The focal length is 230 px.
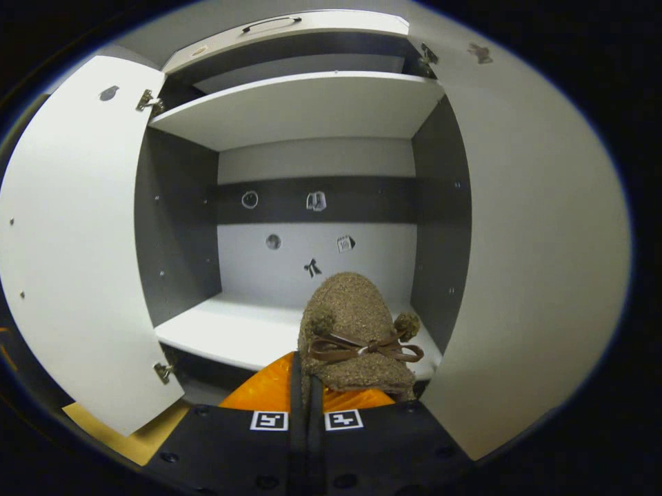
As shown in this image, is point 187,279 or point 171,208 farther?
point 187,279

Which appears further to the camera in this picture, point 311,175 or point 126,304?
point 311,175

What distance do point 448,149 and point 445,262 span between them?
0.621ft

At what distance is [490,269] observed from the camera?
163 mm

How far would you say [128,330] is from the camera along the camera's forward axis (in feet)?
0.690

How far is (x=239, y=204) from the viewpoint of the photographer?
0.519 metres

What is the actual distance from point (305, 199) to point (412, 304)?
0.377m

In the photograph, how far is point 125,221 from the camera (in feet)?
0.740

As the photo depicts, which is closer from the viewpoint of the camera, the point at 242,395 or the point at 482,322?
the point at 242,395

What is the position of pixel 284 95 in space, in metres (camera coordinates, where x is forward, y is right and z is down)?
(0.262, -0.062, -0.275)

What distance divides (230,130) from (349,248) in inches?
15.98

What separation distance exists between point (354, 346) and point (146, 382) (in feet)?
1.295

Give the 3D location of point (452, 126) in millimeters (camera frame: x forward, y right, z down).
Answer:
(226, 174, -189)

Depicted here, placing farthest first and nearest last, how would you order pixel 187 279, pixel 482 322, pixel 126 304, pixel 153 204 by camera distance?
pixel 187 279
pixel 153 204
pixel 126 304
pixel 482 322

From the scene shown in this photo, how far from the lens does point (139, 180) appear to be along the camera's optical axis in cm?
24.6

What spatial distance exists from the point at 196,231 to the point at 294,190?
25.7 centimetres

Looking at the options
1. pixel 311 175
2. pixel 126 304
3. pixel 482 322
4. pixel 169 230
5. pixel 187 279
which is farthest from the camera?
pixel 311 175

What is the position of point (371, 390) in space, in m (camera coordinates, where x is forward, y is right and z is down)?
(0.084, 0.022, 0.078)

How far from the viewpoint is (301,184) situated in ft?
1.644

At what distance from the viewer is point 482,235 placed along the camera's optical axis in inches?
7.10

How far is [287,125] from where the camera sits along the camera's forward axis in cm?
38.8

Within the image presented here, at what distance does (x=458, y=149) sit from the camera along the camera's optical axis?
226 millimetres

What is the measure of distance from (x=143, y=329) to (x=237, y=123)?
0.472 metres
